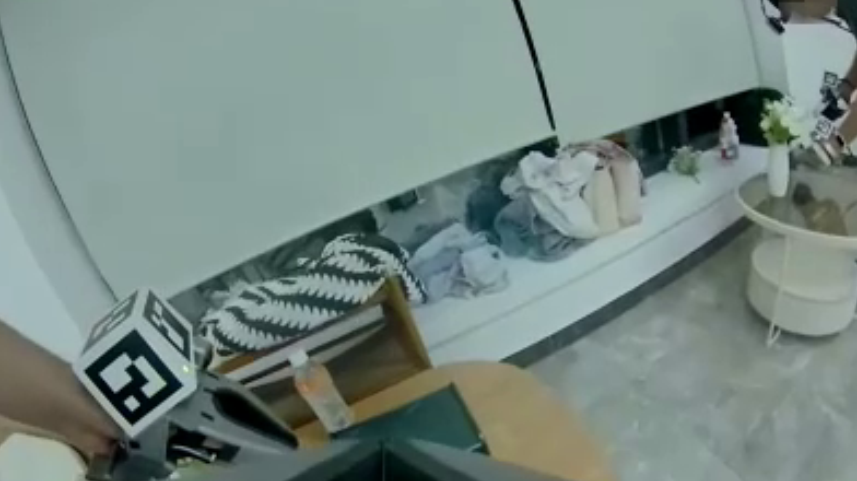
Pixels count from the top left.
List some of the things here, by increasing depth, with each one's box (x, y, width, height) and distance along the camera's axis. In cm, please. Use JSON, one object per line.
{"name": "dark green book", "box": [334, 385, 154, 68], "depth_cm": 52.6}
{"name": "clear plastic bottle", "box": [289, 350, 65, 83], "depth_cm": 58.6}
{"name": "black and white striped cushion", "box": [199, 234, 227, 122], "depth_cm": 61.5}
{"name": "pile of clothes", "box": [468, 140, 177, 120], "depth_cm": 104.2}
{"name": "pile of clothes", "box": [409, 223, 100, 79], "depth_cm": 113.7}
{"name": "small green potted plant", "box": [669, 146, 31, 35], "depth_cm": 119.3}

